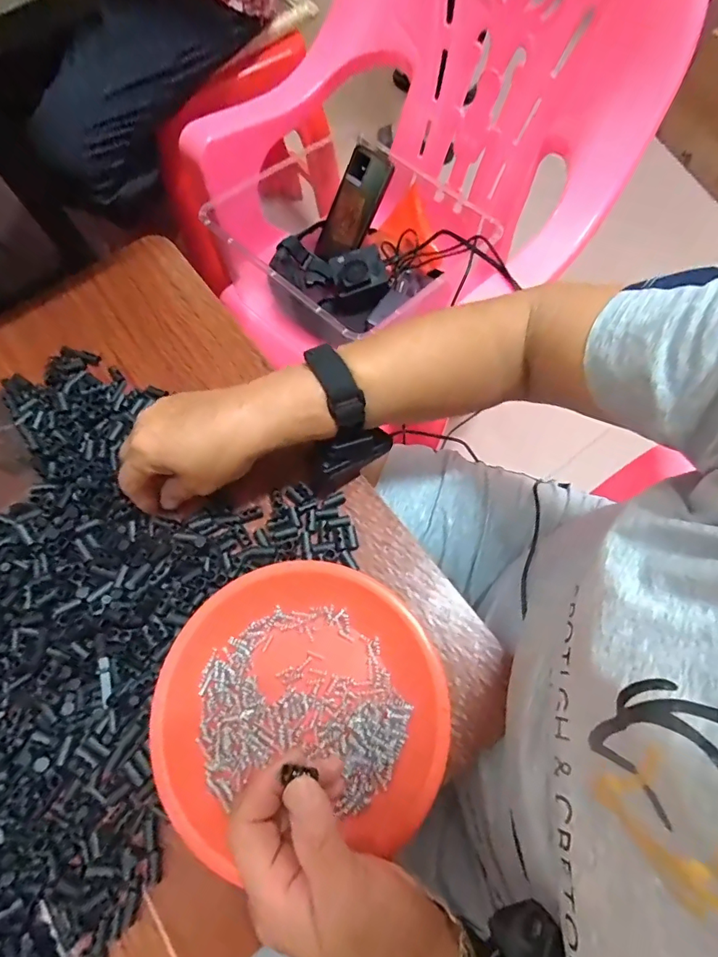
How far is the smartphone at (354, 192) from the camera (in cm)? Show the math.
Edge pixels: (369, 143), (322, 259)
True span across the view ≈ 19.3 cm
Span in pixels = √((369 − 322)² + (259 − 143)²) = 125 px
Focal length ≈ 470 px
Distance from the camera = focal length × true span / span in pixels = 470 × 19.3 / 125 = 72.6 cm
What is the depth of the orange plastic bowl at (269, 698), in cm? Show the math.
Edge pixels: (237, 578), (237, 886)
True span across the view ≈ 21.4 cm
Span in pixels = 886 − 578 = 308 px
Distance from the camera = focal length × true span / span in pixels = 470 × 21.4 / 308 = 32.7 cm
